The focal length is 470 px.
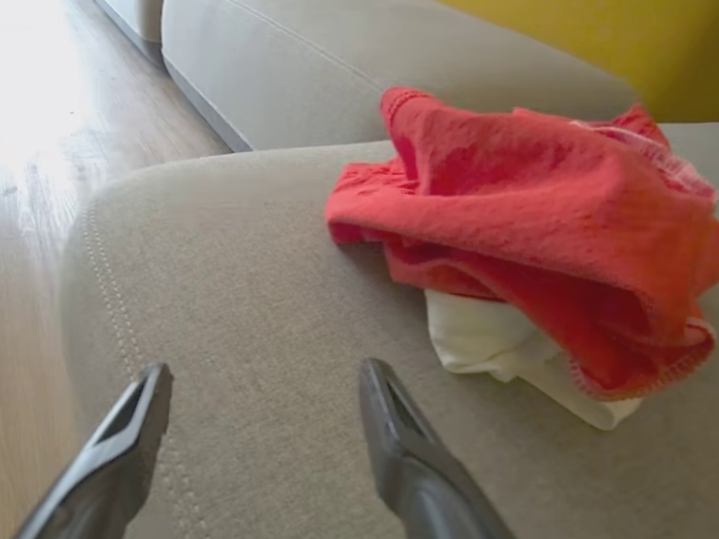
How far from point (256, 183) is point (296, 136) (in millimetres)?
501

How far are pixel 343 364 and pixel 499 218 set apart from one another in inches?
3.25

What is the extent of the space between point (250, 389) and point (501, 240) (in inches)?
4.45

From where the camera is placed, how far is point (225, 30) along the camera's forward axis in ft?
3.11

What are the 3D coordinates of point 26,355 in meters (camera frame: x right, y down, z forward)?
(-0.442, 0.114, 0.550)

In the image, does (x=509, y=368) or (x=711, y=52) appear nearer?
(x=509, y=368)

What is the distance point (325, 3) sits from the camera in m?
0.90

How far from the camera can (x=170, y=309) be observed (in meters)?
0.23

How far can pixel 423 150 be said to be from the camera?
222 mm

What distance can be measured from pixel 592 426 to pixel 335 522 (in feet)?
0.37

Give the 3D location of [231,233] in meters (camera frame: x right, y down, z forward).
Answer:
(-0.073, -0.021, 0.264)

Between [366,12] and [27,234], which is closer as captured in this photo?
[27,234]

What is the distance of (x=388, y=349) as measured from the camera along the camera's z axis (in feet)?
0.69

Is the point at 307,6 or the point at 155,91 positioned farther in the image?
the point at 155,91

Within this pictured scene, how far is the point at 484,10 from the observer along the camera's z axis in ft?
3.56

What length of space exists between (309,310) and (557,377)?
10.7 cm

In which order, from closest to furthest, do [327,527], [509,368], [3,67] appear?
[327,527]
[509,368]
[3,67]

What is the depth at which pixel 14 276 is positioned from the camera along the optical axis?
2.139 ft

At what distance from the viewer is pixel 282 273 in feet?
0.78

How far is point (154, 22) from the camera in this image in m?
1.35

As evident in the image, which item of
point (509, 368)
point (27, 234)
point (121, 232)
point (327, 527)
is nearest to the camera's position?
point (327, 527)

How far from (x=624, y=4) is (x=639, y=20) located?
41 mm

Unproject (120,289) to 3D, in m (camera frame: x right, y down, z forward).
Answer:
(-0.133, 0.011, 0.244)
